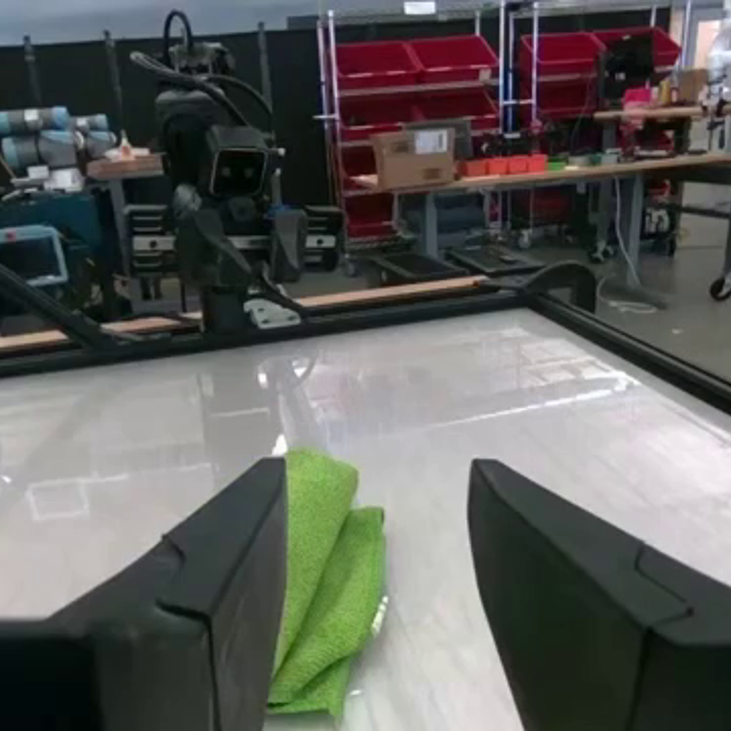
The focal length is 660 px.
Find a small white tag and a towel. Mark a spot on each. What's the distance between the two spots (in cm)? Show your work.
Small white tag: pixel (431, 139), depth ~ 266.9 cm
Towel: pixel (309, 683), depth ~ 30.0 cm
Gap in the image plane ~ 115.6 cm
Depth gap = 266.9 - 30.0 = 236.9 cm
Distance = sqrt(gap in the image plane**2 + depth gap**2) = sqrt(115.6**2 + 236.9**2) = 263.6 cm
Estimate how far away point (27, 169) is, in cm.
244.5
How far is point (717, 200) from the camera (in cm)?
372.3
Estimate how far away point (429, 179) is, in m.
2.730
